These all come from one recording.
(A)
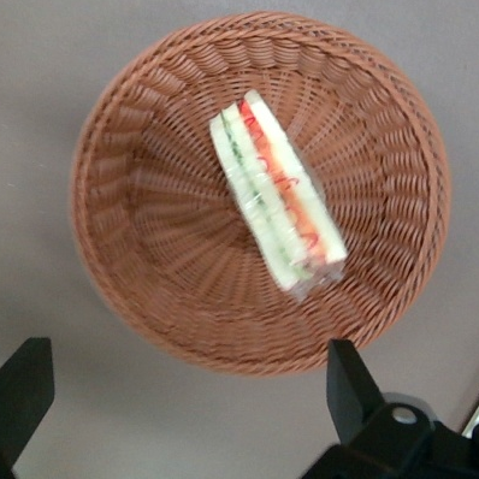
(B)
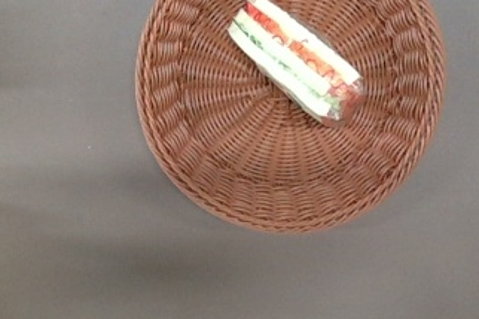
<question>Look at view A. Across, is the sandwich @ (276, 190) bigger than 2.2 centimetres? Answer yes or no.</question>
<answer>Yes</answer>
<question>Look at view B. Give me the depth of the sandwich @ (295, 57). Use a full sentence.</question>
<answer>The sandwich @ (295, 57) has a depth from the camera of 49.9 centimetres.</answer>
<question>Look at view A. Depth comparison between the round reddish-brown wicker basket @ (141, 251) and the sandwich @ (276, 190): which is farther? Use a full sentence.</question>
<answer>Of the two, the round reddish-brown wicker basket @ (141, 251) and the sandwich @ (276, 190), the farther is the round reddish-brown wicker basket.</answer>
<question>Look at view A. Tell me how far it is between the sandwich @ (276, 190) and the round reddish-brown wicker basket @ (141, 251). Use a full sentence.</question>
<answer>The round reddish-brown wicker basket @ (141, 251) lies at a distance from the sandwich @ (276, 190) of about 15.7 centimetres.</answer>
